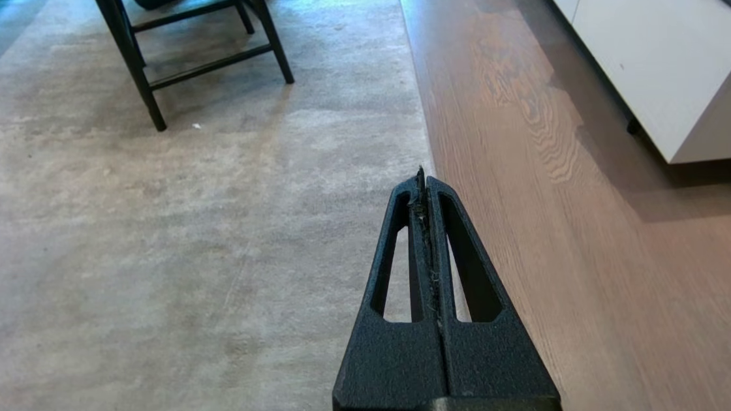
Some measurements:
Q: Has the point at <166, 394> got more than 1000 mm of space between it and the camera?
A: No
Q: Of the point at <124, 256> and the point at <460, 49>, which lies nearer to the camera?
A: point at <124, 256>
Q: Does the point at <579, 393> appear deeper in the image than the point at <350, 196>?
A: No
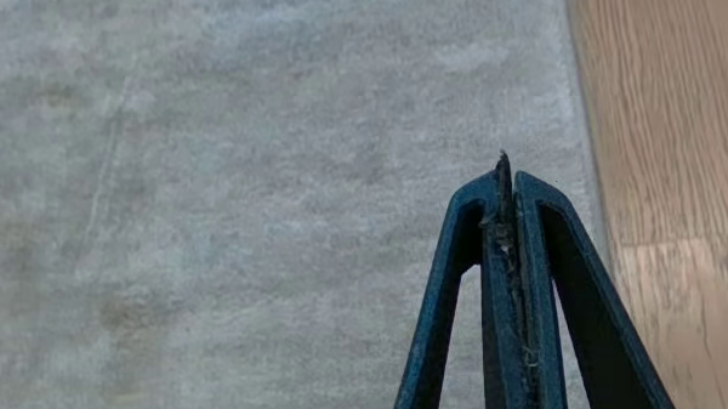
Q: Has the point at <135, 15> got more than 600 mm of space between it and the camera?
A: Yes
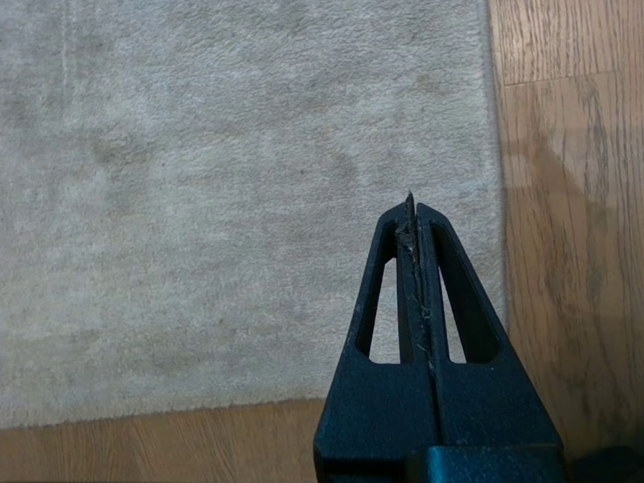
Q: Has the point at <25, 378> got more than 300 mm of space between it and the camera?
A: Yes
